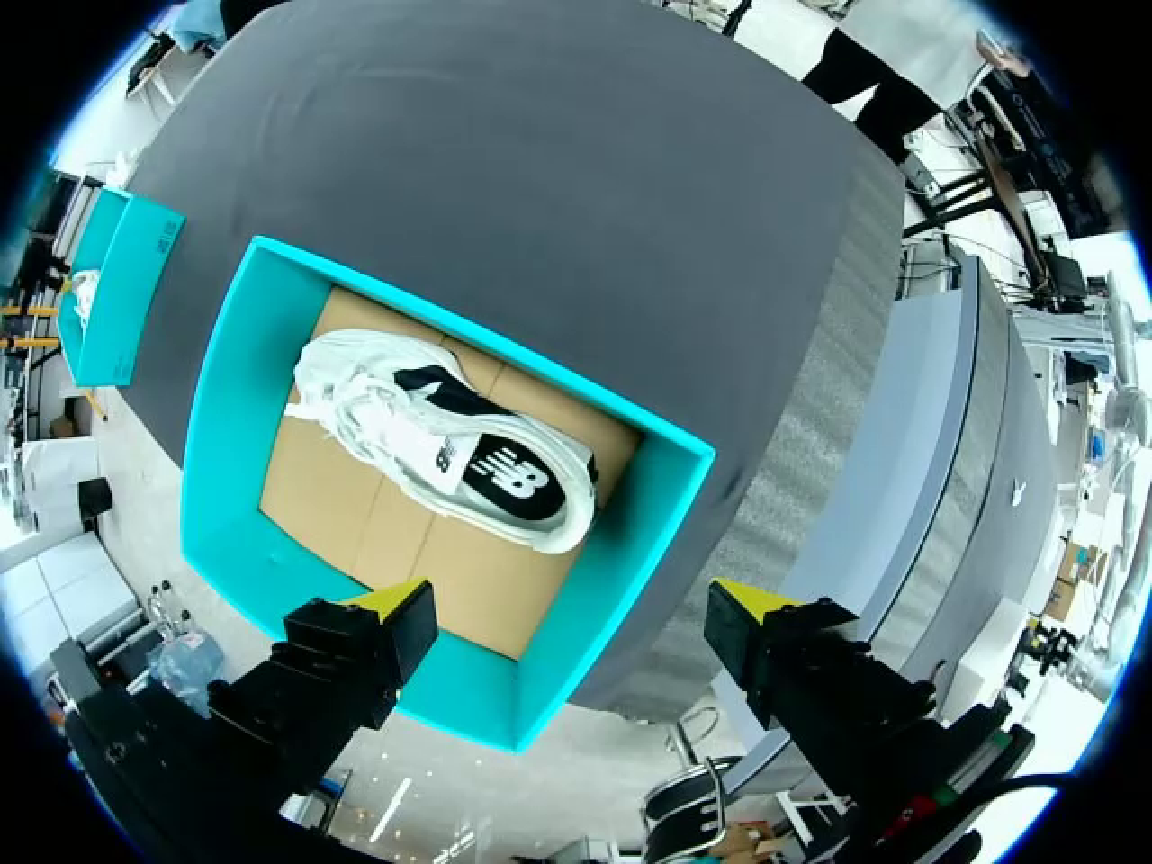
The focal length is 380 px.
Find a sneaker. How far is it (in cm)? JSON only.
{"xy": [452, 452], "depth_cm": 24.8}
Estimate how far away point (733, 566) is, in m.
0.39
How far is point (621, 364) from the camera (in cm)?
35.0
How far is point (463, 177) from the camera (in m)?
0.32
